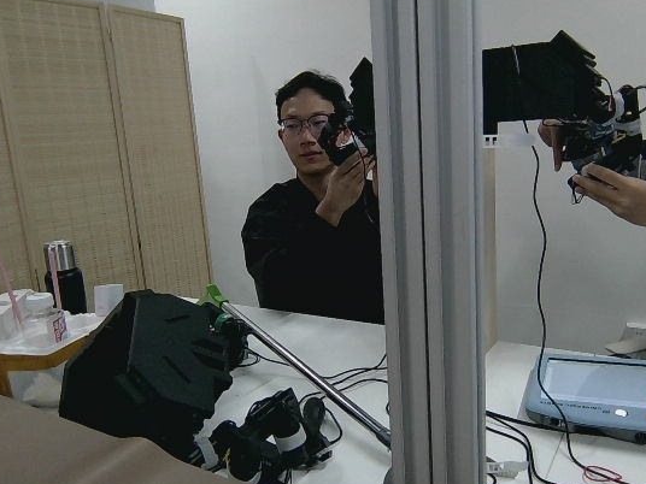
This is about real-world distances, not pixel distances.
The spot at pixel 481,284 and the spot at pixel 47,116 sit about 2.0 m from each other.
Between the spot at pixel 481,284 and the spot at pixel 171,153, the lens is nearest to the spot at pixel 481,284.
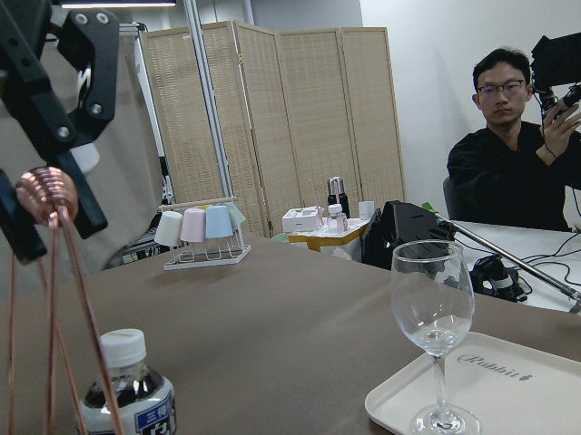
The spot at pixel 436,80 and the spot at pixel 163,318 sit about 2.6 m from each other.
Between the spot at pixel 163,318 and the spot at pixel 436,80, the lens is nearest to the spot at pixel 163,318.
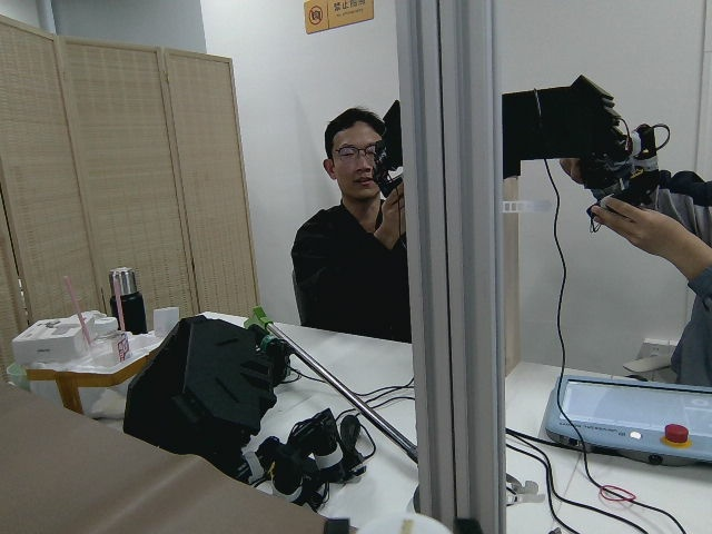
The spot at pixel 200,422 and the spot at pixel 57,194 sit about 1.4 m from each other.
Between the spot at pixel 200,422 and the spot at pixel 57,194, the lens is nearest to the spot at pixel 200,422.
